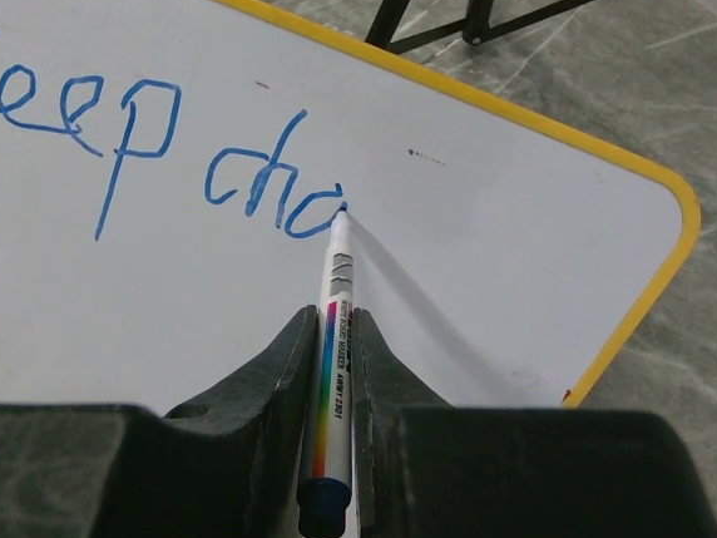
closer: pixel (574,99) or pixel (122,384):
pixel (122,384)
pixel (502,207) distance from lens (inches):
7.5
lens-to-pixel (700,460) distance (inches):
11.9
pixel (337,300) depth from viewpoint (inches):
5.7
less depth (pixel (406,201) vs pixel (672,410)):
pixel (406,201)
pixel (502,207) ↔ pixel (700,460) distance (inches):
9.2
